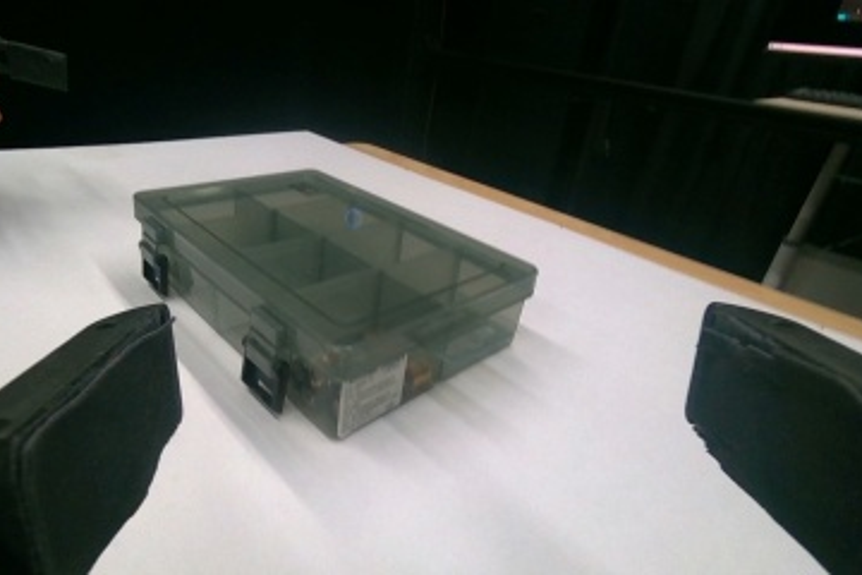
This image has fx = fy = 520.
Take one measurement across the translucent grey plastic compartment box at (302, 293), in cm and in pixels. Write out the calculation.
Real size ≈ 19.4 cm
Edges: (139, 222), (468, 366)
Size in pixels = √((468 − 139)² + (366 − 222)²) = 359 px
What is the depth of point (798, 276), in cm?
141.7
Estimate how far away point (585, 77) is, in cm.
115.4
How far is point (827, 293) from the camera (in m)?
1.40
